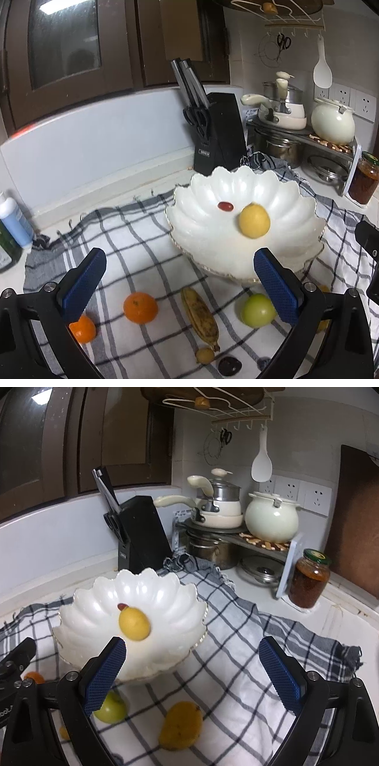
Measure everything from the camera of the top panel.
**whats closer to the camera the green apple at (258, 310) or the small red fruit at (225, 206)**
the green apple

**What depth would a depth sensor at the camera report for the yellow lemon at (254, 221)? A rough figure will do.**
0.29 meters

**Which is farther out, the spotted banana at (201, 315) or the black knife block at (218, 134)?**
the black knife block

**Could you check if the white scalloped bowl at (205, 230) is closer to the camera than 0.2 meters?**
no

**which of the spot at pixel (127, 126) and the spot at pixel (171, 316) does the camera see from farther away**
the spot at pixel (127, 126)

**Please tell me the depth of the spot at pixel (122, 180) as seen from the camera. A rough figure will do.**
0.46 meters

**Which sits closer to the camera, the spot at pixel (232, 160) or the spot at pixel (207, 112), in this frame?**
the spot at pixel (207, 112)

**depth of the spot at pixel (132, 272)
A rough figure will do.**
0.27 meters

